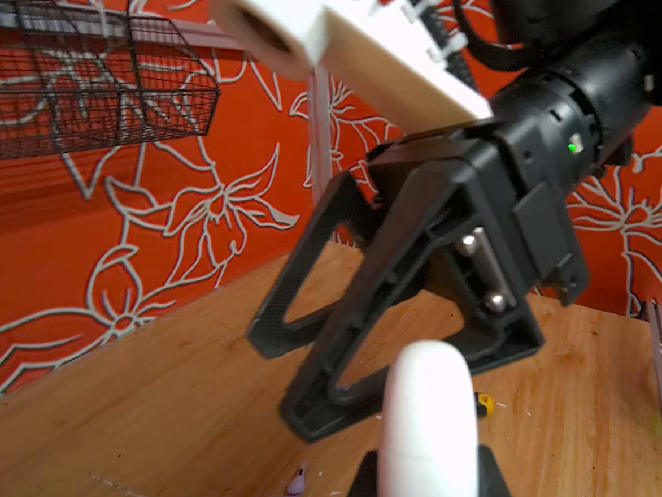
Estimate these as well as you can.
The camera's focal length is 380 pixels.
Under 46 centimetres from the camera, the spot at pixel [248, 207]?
No
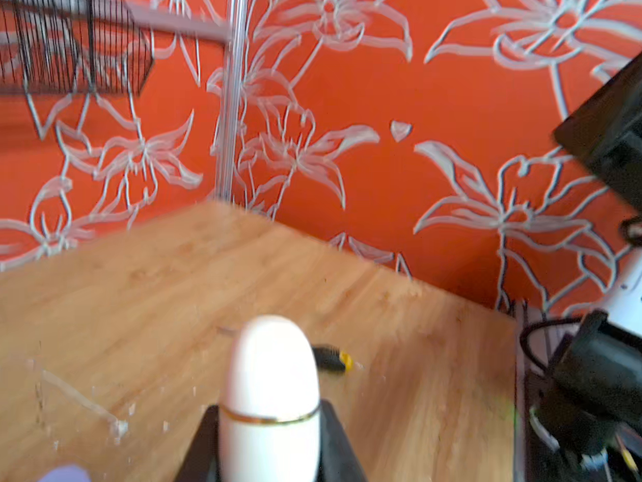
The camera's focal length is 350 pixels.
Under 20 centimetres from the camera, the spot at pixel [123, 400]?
No
